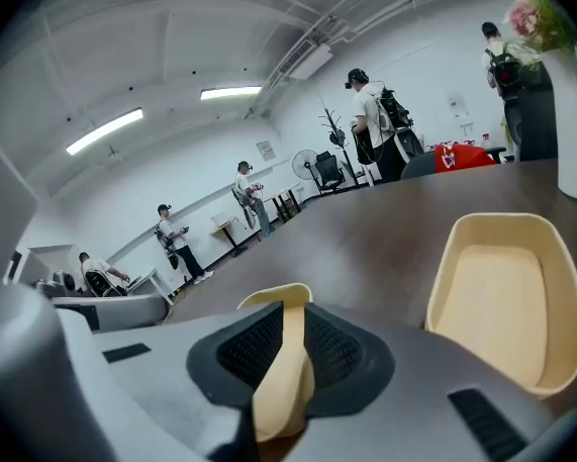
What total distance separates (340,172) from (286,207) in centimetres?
145.6

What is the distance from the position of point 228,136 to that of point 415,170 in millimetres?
3948

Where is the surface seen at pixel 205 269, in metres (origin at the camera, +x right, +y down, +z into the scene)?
(-1.828, 0.851, 3.098)

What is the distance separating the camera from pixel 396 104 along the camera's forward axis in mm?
979

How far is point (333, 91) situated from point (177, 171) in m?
3.673

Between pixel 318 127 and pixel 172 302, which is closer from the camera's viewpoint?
pixel 172 302

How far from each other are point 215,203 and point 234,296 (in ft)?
10.948

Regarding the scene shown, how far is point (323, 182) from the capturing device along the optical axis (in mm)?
3235

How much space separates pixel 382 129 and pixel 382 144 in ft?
0.438

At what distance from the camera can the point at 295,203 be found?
3238mm

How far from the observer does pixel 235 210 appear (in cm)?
348.5

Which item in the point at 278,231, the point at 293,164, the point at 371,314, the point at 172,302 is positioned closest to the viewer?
the point at 371,314

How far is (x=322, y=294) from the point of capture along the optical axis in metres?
0.214

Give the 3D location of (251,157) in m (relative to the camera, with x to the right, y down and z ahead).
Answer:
(-0.967, -1.888, 3.618)

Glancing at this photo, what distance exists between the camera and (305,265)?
1.006 feet

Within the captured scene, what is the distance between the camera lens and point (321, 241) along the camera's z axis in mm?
365

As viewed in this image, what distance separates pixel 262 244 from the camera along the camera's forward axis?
1.874 ft

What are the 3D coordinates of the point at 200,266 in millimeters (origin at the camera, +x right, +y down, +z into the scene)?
(-1910, 773, 3029)

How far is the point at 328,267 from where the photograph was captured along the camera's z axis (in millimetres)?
264

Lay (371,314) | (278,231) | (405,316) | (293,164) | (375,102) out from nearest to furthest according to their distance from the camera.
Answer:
1. (405,316)
2. (371,314)
3. (278,231)
4. (375,102)
5. (293,164)

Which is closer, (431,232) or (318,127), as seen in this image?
(431,232)

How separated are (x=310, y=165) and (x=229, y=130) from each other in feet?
7.279

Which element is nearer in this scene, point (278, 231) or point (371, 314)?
point (371, 314)
